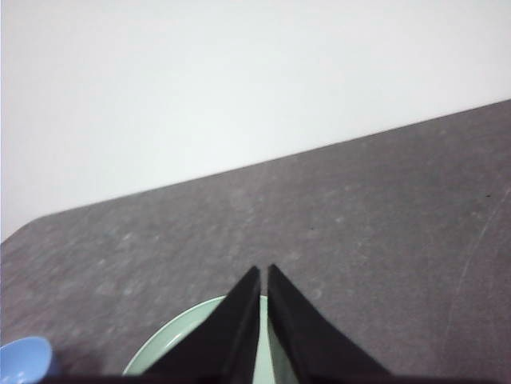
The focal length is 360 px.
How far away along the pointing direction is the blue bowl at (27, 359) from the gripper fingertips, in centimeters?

22.1 cm

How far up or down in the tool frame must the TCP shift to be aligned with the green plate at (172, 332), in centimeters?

22.3 cm down

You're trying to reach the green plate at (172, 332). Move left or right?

Left

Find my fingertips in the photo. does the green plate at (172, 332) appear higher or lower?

Lower

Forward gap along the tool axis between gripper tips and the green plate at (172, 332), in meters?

0.217 m

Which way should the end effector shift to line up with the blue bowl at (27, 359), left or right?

Left

